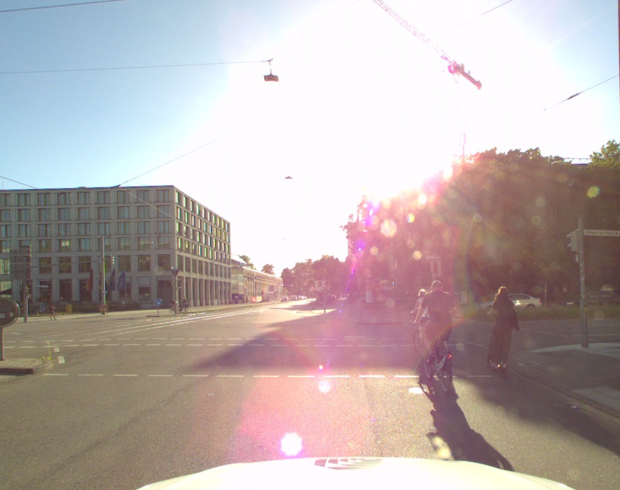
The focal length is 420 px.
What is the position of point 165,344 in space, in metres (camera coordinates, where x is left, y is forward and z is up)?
(4.60, 13.70, -3.19)

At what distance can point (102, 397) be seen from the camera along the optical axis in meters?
6.45

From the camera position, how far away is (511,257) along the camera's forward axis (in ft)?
124

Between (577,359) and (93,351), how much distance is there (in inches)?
484

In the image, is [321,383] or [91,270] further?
[91,270]

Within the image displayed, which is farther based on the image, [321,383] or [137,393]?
[321,383]

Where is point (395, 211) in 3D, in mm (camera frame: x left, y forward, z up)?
(-8666, 42223, 3186)

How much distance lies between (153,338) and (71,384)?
7839 mm

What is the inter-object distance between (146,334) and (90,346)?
355 centimetres

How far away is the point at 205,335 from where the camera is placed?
55.2ft

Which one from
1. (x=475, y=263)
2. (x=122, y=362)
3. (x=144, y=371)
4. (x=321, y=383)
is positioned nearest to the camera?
(x=321, y=383)

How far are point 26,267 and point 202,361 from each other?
133 feet

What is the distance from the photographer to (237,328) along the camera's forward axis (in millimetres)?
19550

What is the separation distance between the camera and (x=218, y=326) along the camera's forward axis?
21.0m

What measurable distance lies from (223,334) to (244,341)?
3062 mm

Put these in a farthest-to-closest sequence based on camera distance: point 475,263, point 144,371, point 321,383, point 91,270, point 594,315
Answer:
point 91,270, point 475,263, point 594,315, point 144,371, point 321,383

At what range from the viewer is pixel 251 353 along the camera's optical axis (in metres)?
11.3

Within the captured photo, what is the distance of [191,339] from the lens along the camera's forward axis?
1522 centimetres

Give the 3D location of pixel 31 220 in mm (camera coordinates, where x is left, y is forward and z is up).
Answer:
(51837, 84978, 4098)

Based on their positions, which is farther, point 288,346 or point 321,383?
point 288,346

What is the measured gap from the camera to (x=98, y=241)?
83.9 m

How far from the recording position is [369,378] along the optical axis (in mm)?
7625

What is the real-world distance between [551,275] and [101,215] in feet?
256
